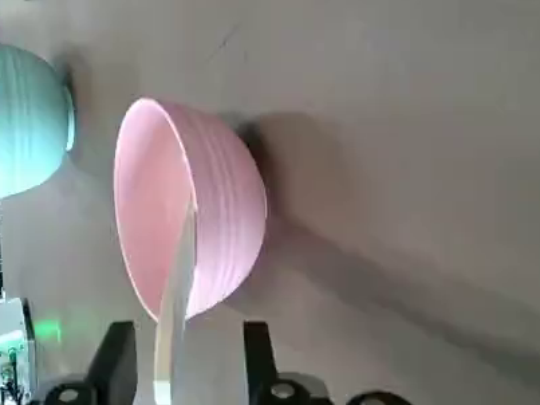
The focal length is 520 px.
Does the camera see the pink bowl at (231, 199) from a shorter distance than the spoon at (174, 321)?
No.
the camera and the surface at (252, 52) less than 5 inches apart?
No.
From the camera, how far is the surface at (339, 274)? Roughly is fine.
9 inches.
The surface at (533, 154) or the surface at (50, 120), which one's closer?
The surface at (533, 154).
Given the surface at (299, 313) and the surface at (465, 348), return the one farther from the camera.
The surface at (299, 313).
